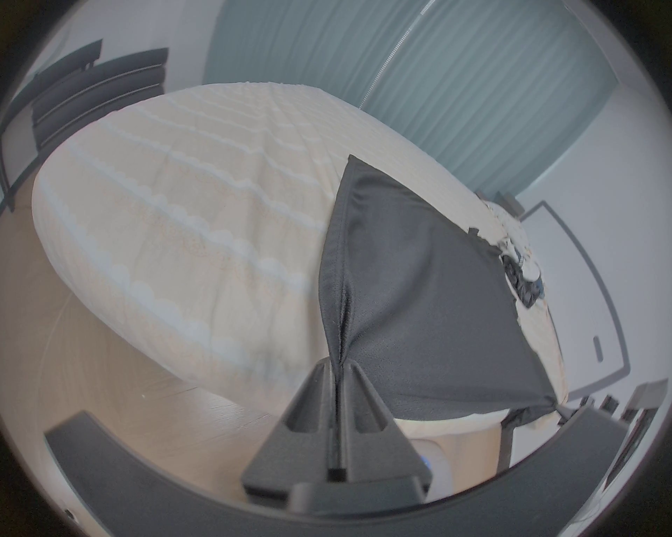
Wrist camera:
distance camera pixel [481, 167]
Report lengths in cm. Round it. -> 123 cm.
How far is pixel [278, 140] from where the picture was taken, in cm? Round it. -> 27 cm.
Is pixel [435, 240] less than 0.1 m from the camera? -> No.
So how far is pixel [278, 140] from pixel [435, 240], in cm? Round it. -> 34 cm.
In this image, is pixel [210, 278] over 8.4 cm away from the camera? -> Yes.
